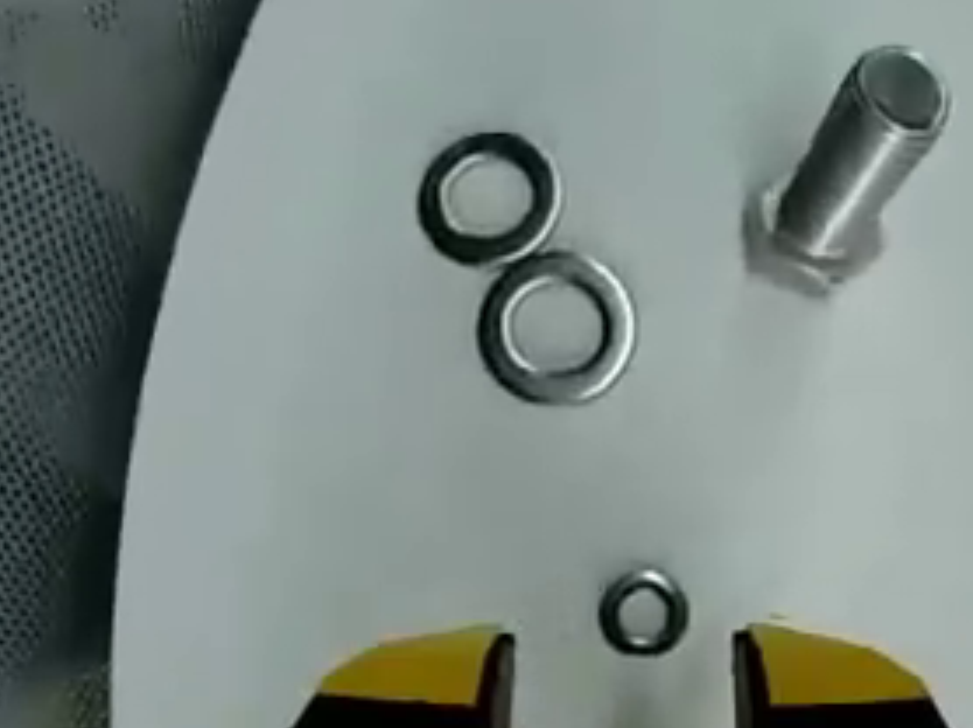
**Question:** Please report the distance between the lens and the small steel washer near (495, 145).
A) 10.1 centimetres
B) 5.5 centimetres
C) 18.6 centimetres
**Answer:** C)

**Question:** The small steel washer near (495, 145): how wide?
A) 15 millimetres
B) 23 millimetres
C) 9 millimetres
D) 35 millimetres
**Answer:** D)

